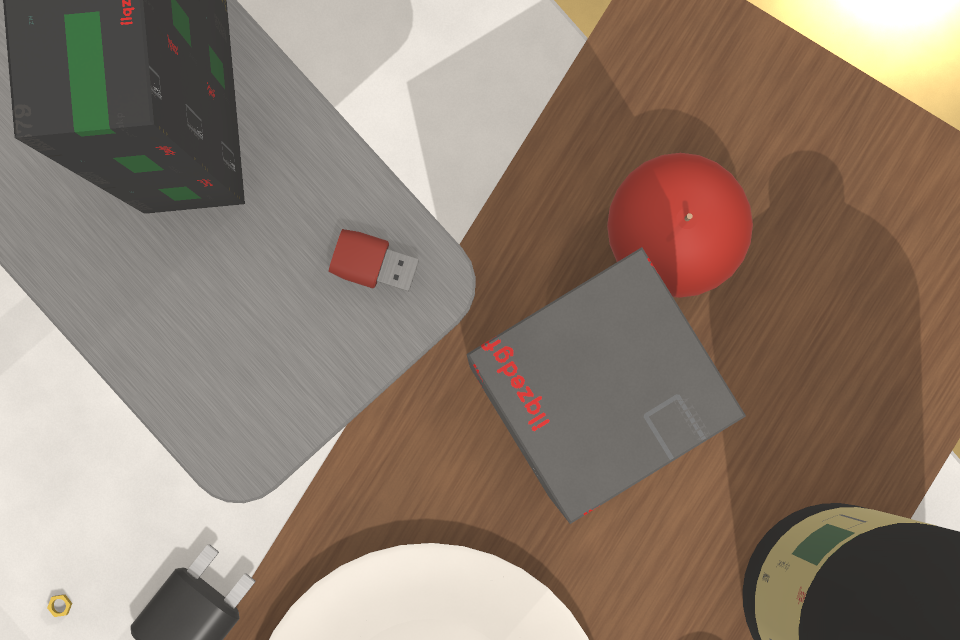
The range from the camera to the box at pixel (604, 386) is 0.672 m.
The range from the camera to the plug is 0.853 m.
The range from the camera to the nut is 0.874 m.
